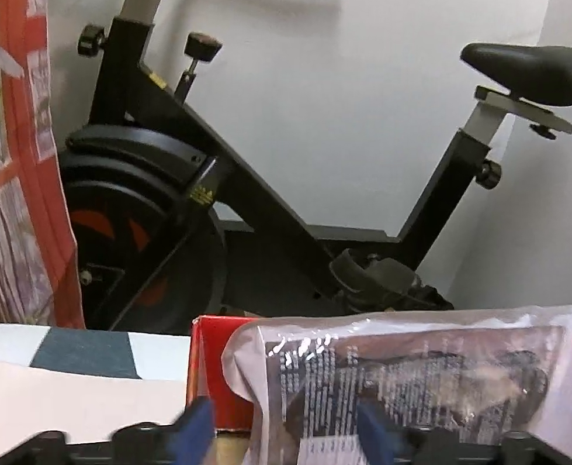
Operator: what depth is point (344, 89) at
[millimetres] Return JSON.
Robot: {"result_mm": 927}
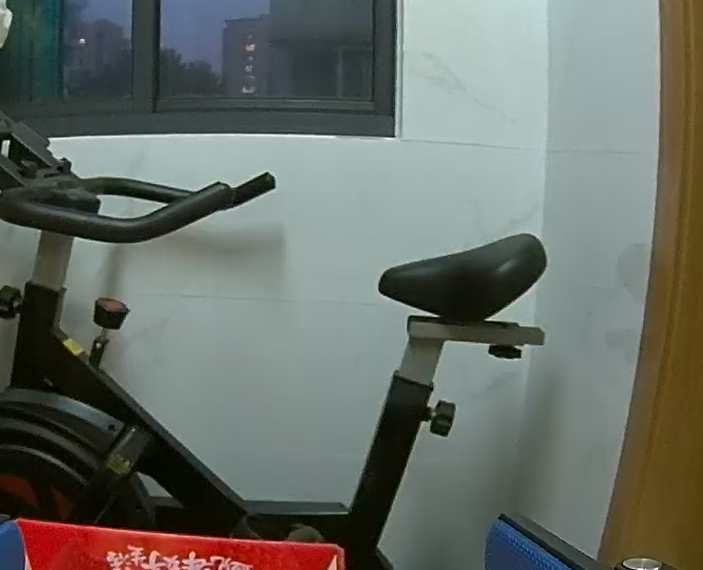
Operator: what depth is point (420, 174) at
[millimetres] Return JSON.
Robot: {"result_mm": 1286}
